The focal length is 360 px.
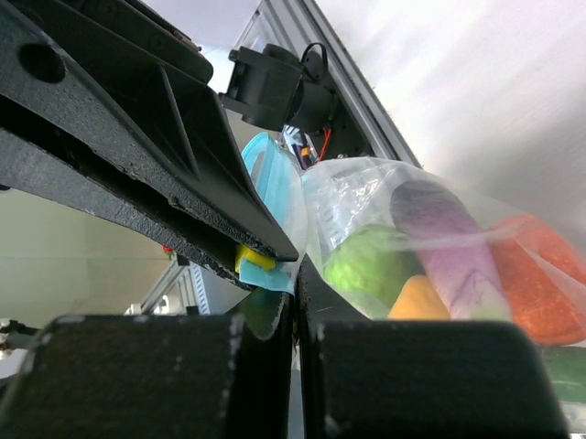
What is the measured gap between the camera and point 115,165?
113 millimetres

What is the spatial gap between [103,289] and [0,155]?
5.245 feet

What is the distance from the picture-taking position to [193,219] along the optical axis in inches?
5.14

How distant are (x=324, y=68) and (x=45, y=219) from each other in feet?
4.285

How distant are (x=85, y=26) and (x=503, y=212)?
0.317 meters

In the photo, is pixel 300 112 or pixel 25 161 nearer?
pixel 25 161

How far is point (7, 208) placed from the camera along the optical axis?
1.222 m

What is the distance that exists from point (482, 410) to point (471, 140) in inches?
13.76

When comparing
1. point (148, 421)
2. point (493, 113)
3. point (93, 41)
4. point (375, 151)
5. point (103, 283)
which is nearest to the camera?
point (148, 421)

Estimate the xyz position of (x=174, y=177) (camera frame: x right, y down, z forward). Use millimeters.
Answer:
(-39, -14, 113)

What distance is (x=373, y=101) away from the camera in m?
0.430

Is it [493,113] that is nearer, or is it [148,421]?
[148,421]

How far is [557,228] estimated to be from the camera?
277mm

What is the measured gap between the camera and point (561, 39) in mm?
286

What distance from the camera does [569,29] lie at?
28.3 cm

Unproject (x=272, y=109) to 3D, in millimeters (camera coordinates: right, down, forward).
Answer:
(-29, -130, 413)

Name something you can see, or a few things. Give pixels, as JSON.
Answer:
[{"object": "food", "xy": [448, 247]}]

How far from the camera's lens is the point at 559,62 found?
285 millimetres
